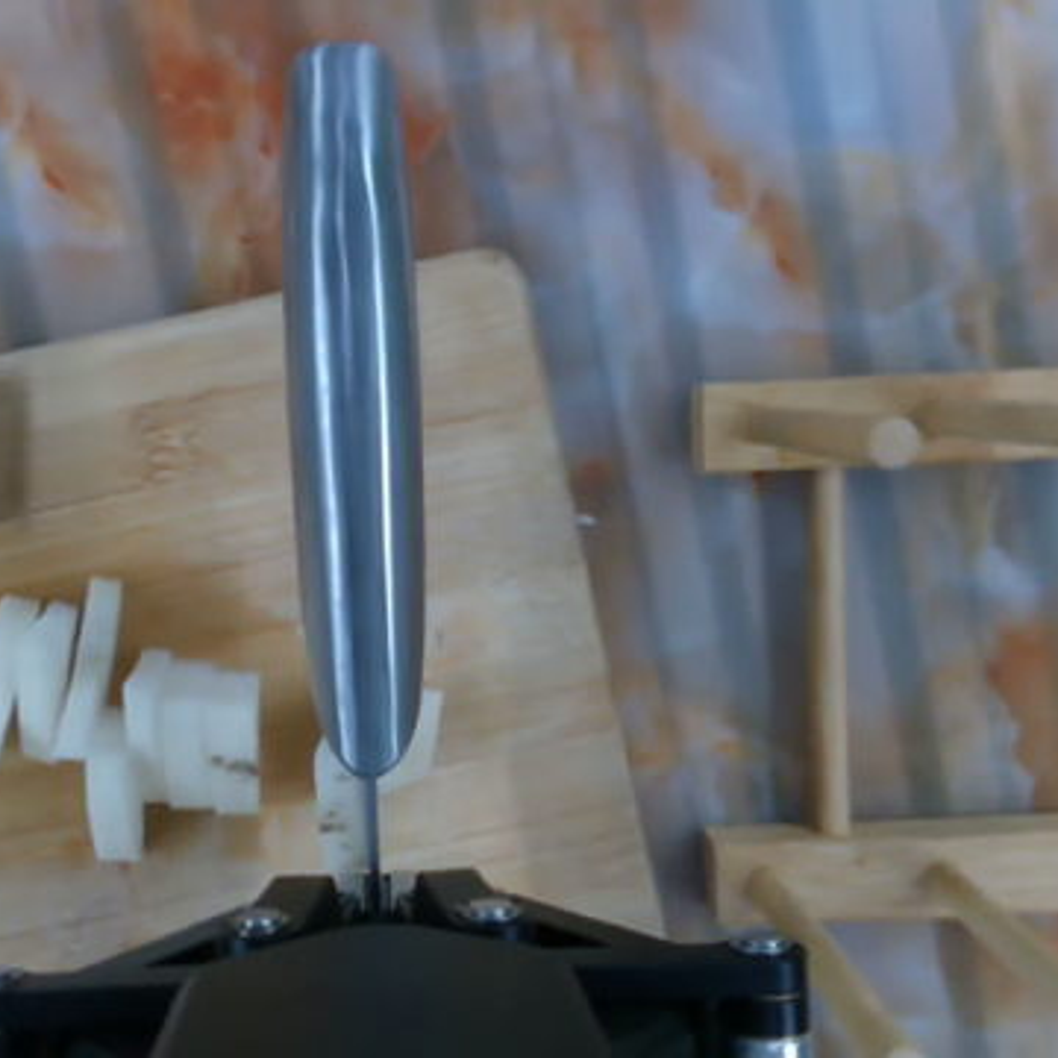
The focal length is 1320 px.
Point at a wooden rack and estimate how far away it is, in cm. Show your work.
Pixel: (980, 871)
Edge pixels: (1006, 374), (1006, 965)
Size in pixels = 965 − 374 = 591 px
True size ≈ 13.8 cm
Depth = focal length × true size ÷ size in pixels = 1320 × 13.8 ÷ 591 = 30.8 cm
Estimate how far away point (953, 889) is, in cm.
32.0
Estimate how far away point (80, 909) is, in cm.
33.0
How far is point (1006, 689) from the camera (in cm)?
34.2
